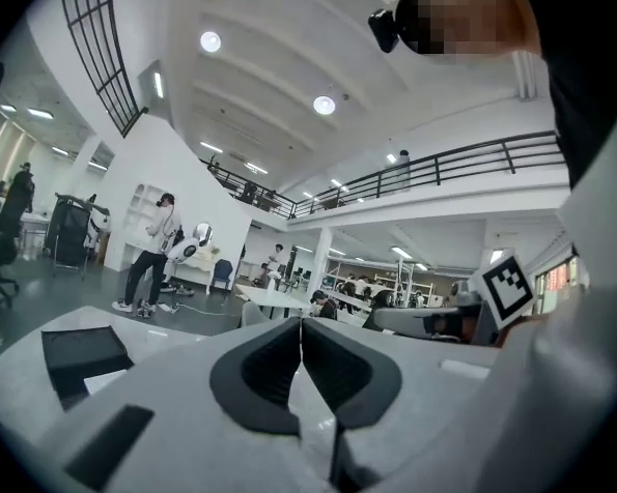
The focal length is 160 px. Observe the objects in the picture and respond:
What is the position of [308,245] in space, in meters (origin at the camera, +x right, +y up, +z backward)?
(0.002, 0.027, -7.752)

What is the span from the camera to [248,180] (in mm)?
5651

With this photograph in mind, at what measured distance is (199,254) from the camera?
321.8cm

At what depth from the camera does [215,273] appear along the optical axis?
10.978 ft

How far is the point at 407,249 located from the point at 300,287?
5451 mm

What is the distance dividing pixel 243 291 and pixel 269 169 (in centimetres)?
838.9

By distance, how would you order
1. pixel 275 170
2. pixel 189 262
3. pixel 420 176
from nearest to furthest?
pixel 420 176 → pixel 189 262 → pixel 275 170

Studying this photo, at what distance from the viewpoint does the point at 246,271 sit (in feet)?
20.754

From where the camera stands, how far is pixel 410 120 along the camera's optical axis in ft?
10.141

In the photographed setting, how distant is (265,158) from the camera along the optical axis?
7.411 m

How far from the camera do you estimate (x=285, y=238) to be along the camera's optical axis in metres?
7.120

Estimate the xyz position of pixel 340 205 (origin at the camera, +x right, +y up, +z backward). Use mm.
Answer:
(1001, 1266, -4705)

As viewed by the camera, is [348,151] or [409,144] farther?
[348,151]

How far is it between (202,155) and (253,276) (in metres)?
6.940

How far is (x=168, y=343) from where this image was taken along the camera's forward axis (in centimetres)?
44.2

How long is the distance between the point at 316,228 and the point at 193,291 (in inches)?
145.28

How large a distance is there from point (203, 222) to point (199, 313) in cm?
221.1

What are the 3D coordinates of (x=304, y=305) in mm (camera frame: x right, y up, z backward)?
(-48, -731, -1885)

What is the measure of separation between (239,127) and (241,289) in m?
7.321

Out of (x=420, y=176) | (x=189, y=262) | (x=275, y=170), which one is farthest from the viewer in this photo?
(x=275, y=170)

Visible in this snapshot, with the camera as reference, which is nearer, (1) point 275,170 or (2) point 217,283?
(2) point 217,283

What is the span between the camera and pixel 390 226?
328.2cm

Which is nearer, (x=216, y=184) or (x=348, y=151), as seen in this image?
(x=216, y=184)
